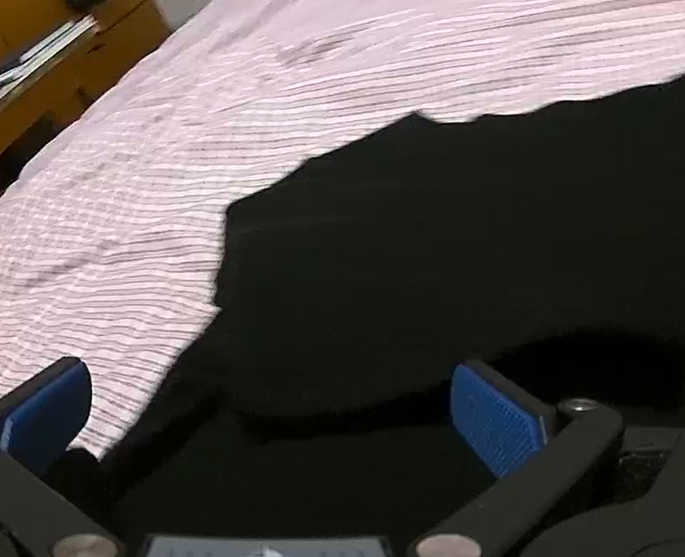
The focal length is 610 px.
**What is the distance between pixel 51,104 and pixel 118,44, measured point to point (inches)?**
64.7 in

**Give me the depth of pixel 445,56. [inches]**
18.0 in

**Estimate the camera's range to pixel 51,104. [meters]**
0.956 m

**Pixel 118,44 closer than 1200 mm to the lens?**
No

